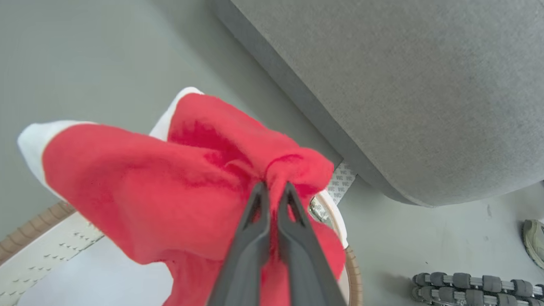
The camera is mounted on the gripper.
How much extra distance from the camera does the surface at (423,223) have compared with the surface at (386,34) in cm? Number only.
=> 23.2
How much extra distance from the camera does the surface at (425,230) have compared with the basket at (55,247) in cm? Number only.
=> 28.3
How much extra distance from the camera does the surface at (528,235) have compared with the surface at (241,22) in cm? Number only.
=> 20.7
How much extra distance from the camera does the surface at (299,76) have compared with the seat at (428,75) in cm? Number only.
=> 8.6
